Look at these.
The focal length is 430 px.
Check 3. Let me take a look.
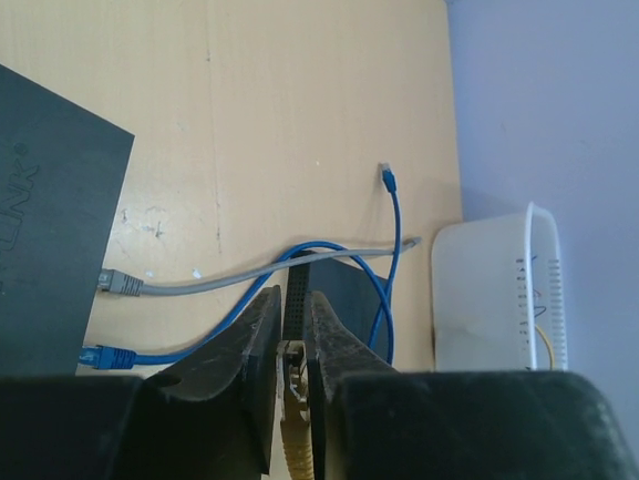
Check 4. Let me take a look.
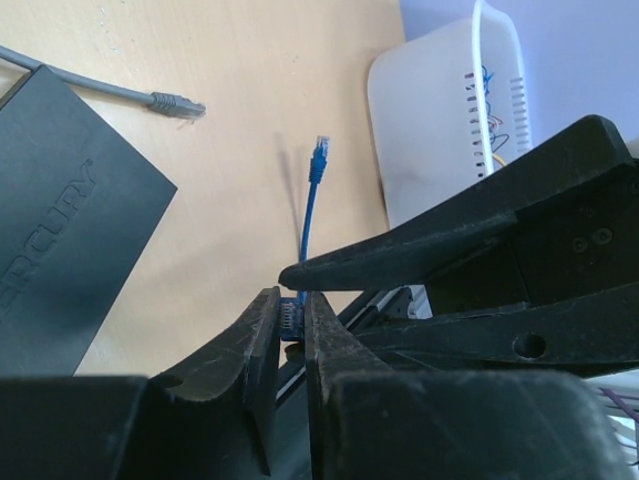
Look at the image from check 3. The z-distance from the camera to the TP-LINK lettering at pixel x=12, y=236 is 202 mm.
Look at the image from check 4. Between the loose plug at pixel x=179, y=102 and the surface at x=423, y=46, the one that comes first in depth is the loose plug at pixel x=179, y=102.
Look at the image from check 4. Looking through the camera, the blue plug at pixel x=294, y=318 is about 138 mm away.
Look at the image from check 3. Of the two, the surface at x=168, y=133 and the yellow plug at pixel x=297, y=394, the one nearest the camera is the yellow plug at pixel x=297, y=394.
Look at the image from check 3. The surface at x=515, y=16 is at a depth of 792 mm.
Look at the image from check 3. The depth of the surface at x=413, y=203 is 640 mm.
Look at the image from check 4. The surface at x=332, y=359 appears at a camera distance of 85 mm.
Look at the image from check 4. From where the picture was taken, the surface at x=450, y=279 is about 186 mm away.
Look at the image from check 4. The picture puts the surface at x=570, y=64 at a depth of 611 mm.
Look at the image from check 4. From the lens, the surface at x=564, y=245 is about 150 mm away.
